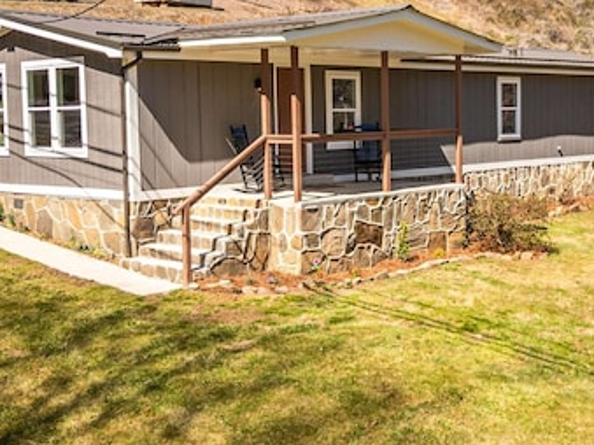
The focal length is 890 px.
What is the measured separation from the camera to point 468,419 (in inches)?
292

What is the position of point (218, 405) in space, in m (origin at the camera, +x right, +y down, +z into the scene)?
(-0.67, 1.58, 7.76)

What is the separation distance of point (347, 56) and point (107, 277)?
5.48 metres

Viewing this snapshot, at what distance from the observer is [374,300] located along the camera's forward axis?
36.4ft

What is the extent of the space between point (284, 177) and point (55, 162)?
3.51 meters

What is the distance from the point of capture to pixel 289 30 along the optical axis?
447 inches

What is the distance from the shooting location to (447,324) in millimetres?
10015

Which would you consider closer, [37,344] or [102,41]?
[37,344]

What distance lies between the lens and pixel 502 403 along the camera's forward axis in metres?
7.73

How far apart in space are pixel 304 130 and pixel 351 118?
1267mm

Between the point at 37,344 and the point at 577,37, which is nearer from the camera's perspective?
the point at 37,344

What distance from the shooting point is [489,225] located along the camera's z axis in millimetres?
14273

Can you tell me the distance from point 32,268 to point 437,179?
790 centimetres

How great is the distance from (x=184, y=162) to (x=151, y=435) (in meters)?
6.48

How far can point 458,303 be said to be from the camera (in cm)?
1095

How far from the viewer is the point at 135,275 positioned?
1206 cm

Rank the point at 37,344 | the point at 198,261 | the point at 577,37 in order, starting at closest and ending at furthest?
the point at 37,344 < the point at 198,261 < the point at 577,37

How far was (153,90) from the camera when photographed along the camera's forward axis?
12.8 meters

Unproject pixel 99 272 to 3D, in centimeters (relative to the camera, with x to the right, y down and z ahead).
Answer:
(-260, 67, 1214)

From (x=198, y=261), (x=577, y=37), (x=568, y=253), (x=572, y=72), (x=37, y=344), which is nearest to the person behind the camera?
(x=37, y=344)

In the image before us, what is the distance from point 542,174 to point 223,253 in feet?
32.9

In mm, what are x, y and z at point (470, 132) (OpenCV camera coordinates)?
(3477, -1815, 17679)

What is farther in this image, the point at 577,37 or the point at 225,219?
the point at 577,37
